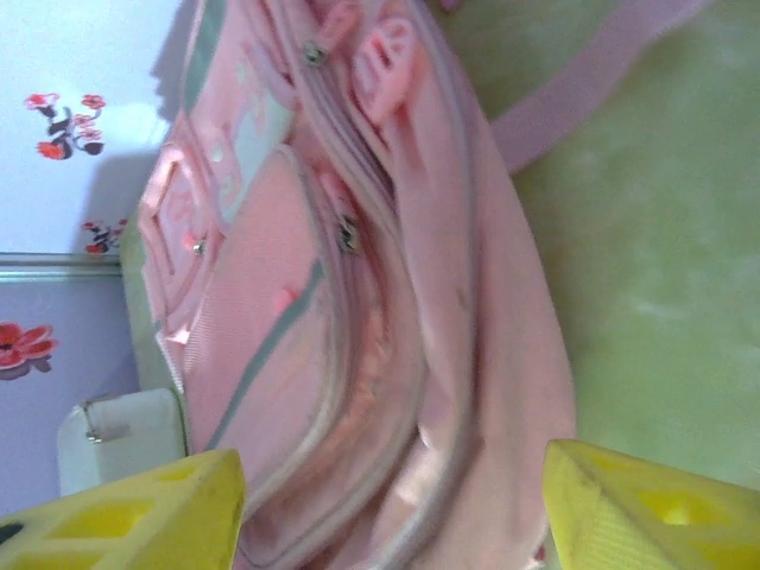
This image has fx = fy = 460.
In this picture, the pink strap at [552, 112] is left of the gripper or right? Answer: Right
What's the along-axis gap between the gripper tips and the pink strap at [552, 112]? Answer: 0.139 m
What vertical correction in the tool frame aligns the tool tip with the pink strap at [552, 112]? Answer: Up 0.057 m
